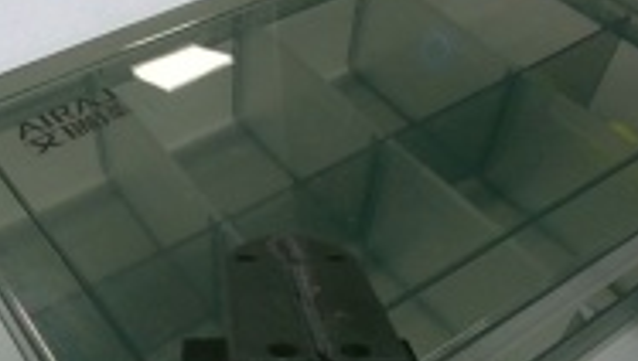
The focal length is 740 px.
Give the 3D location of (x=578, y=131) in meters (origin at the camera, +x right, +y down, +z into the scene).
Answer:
(0.066, -0.012, 0.204)

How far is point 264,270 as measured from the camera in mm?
99

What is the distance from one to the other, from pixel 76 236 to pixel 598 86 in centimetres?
17.0

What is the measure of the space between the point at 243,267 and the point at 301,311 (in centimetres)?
1.6

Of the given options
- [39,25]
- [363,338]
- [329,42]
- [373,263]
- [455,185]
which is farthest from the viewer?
[39,25]

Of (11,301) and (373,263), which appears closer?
(11,301)

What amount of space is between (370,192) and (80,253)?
7.7 cm

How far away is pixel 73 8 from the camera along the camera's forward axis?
0.29 metres

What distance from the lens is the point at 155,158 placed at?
6.95 inches

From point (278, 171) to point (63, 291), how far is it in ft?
0.31

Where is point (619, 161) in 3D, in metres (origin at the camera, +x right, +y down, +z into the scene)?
(0.074, -0.004, 0.197)

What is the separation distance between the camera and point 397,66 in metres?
0.25

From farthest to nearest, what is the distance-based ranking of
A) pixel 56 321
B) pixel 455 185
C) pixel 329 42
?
pixel 329 42 → pixel 455 185 → pixel 56 321

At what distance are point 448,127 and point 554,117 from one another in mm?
28

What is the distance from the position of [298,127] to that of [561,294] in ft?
0.29

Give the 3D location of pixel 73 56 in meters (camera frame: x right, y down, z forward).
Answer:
(-0.067, -0.034, 0.197)

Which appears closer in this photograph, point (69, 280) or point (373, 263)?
point (69, 280)

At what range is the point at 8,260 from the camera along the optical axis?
15.0 cm

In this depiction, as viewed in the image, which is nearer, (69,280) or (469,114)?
(69,280)

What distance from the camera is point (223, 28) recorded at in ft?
0.72

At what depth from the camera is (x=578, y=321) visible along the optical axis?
0.16m

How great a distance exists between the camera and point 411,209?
0.617 ft

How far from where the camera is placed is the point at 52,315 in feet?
0.47
